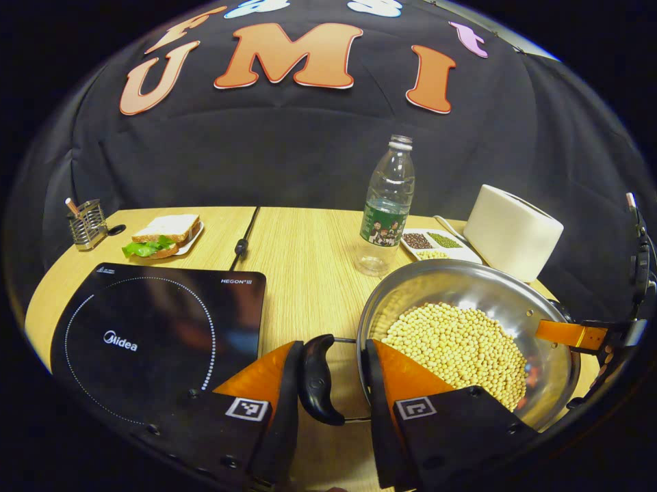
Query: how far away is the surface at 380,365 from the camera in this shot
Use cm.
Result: The depth is 9.8 centimetres.
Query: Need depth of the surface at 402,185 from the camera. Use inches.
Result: That's 8.9 inches.
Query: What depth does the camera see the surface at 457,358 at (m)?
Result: Its depth is about 0.146 metres.
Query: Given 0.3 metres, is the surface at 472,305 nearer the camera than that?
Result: yes
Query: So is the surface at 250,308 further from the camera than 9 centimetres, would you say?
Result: yes
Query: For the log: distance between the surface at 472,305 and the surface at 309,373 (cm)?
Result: Approximately 20.2 centimetres.
